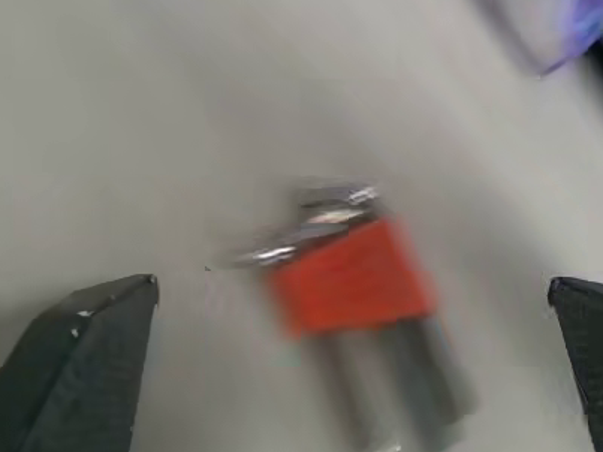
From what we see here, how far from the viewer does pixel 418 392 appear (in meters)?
0.132

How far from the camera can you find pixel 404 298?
128 millimetres

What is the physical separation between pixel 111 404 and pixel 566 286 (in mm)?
73

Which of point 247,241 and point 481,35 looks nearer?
point 247,241

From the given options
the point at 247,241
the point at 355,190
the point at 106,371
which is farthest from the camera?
the point at 355,190

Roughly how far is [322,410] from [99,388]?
55 mm

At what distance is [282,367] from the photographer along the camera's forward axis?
11.4 centimetres

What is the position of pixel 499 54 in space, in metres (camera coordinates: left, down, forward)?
(-0.102, -0.089, 0.309)

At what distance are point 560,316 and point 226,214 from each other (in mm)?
66

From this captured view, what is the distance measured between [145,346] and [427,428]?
69 millimetres

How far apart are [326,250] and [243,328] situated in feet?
0.080

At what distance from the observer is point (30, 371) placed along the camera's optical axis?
0.207ft

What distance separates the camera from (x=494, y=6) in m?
0.344

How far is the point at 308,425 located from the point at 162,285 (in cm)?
3.9

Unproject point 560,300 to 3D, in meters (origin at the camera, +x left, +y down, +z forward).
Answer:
(-0.043, 0.012, 0.098)

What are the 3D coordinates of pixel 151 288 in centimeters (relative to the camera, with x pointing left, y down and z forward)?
(2.5, 1.0, 9.9)

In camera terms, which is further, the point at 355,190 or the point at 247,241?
the point at 355,190

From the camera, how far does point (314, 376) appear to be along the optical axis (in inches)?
4.66

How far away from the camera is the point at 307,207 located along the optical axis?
0.453 ft

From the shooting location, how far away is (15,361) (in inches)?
2.57

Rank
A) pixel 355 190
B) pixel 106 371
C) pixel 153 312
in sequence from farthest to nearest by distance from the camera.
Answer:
1. pixel 355 190
2. pixel 153 312
3. pixel 106 371

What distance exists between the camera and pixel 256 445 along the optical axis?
0.331 ft

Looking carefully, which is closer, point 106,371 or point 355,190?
point 106,371
